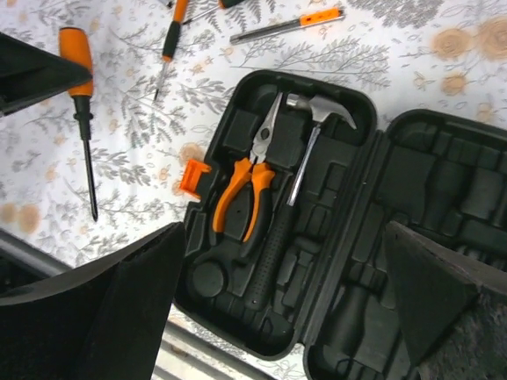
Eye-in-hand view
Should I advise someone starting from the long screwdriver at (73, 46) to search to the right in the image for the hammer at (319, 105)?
yes

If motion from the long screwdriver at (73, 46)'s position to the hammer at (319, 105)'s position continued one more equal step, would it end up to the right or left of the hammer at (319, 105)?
right

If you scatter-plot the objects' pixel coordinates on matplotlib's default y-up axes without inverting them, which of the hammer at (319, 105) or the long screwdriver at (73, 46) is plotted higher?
the hammer

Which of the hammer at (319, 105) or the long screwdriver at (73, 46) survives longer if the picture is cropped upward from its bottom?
the long screwdriver

